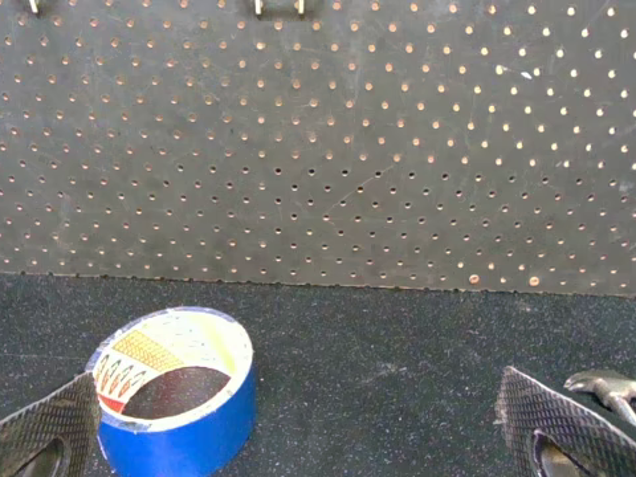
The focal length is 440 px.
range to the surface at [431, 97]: 30.8 centimetres
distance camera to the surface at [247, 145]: 32.6 centimetres
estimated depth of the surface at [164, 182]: 34.0 centimetres
